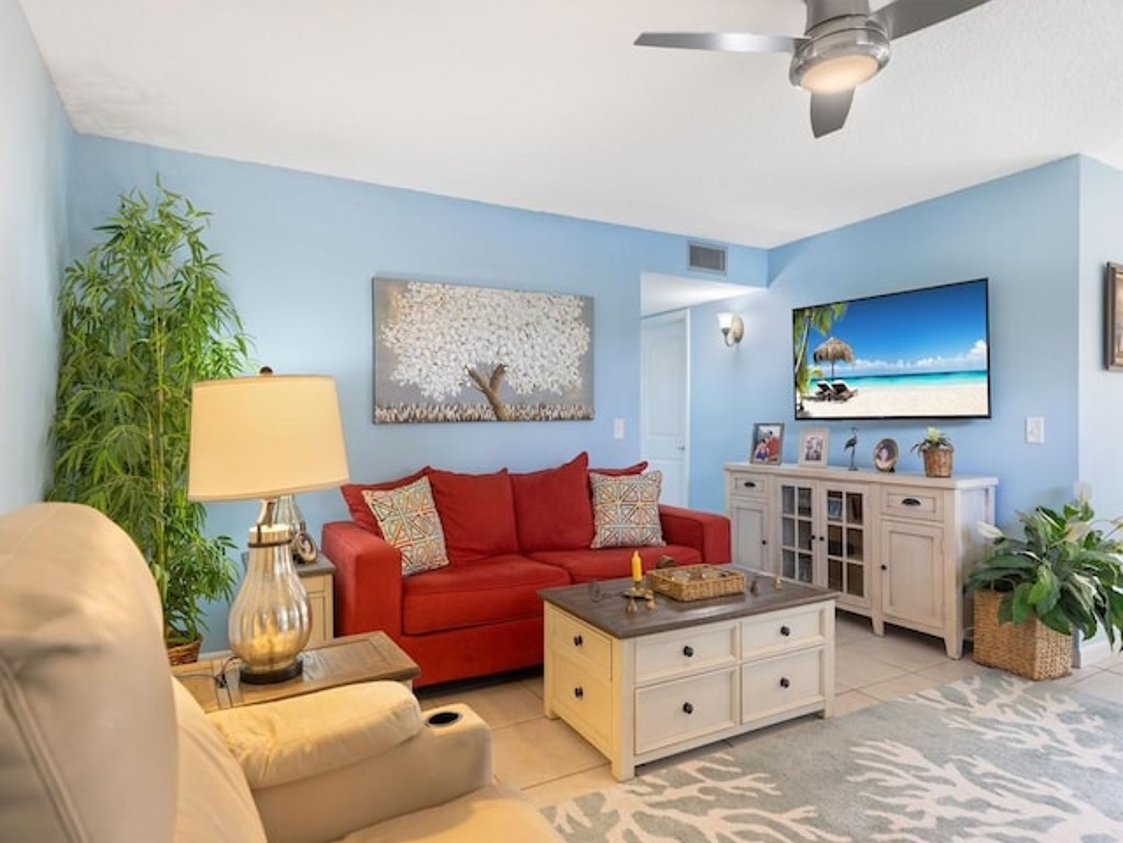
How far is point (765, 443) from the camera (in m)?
4.598
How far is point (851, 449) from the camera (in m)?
4.152
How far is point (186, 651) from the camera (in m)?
2.508
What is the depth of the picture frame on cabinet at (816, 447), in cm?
423.8
